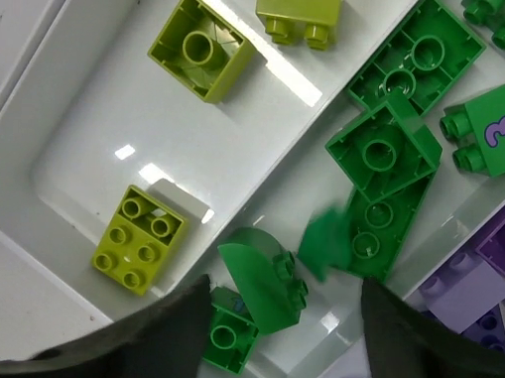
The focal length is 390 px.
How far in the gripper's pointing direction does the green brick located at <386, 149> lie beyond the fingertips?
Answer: 4.5 centimetres.
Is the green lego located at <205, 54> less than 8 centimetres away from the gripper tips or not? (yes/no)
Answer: No.
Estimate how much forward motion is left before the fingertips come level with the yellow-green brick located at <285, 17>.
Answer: 7.7 centimetres.
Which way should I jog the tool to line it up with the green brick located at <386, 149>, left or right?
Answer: Right.
